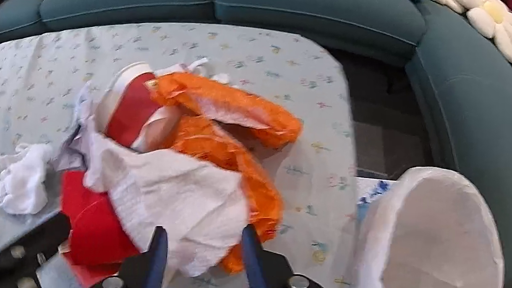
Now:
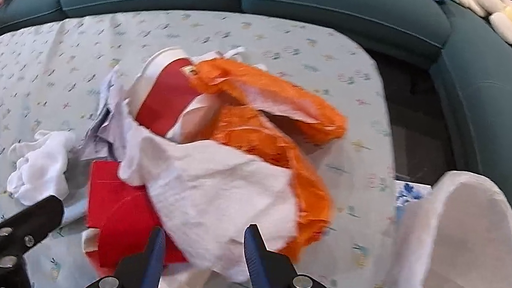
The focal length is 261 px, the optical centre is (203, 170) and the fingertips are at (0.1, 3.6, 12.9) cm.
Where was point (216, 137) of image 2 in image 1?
[176, 145]
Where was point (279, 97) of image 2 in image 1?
[232, 106]
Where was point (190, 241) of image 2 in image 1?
[144, 239]
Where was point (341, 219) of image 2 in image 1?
[299, 218]
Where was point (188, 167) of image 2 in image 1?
[146, 174]
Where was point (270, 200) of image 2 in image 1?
[221, 202]
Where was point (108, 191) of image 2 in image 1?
[77, 198]
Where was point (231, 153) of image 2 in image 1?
[184, 160]
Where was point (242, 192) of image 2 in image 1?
[195, 195]
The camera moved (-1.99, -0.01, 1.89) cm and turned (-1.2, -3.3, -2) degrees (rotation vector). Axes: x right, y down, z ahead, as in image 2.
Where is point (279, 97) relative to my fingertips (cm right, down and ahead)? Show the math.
Same point in image 1: (232, 106)
Lens distortion: too large to triangulate
Estimated depth ≈ 18.1 cm
Right of the camera ≈ 5.6 cm
Down from the camera ≈ -5.3 cm
From the fingertips = (right, down, depth) - fingertips = (5.6, -5.3, 18.1) - (0.1, 3.6, 12.9) = (5.5, -8.9, 5.2) cm
Between the fingers? no
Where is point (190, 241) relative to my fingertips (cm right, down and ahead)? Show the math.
Same point in image 1: (144, 239)
Lens distortion: too large to triangulate
Estimated depth ≈ 12.9 cm
Right of the camera = (x - centre x) × depth / focal length = (190 - 203) × 12.9 / 261 = -0.6 cm
Down from the camera = (y - centre y) × depth / focal length = (241 - 170) × 12.9 / 261 = 3.5 cm
From the fingertips = (right, down, depth) - fingertips = (-0.6, 3.5, 12.9) - (0.1, 3.6, 12.9) = (-0.7, -0.1, 0.0) cm
Between the fingers? yes
